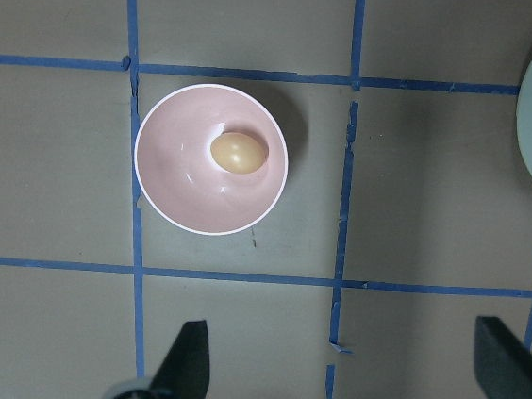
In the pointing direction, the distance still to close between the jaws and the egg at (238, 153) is 11.7 inches.
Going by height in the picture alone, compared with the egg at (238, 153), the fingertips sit lower.
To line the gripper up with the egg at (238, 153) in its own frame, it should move 3.3 inches left and 1.8 inches up.
